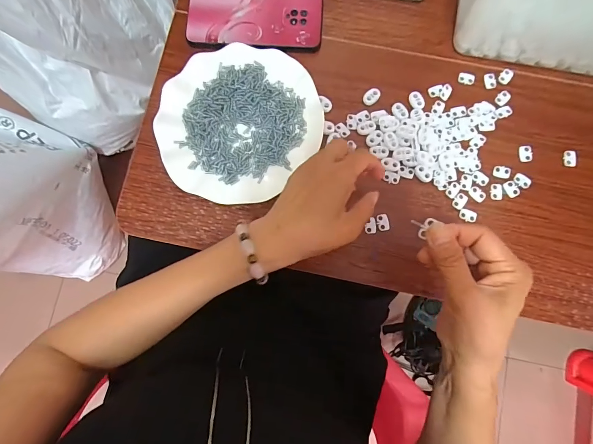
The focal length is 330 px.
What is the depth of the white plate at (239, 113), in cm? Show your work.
Edges: (153, 123), (324, 123)
True size ≈ 20.0 cm
Apparent size = 324 - 153 = 171 px
Depth = focal length * true size / apparent size = 330 * 20.0 / 171 = 38.6 cm
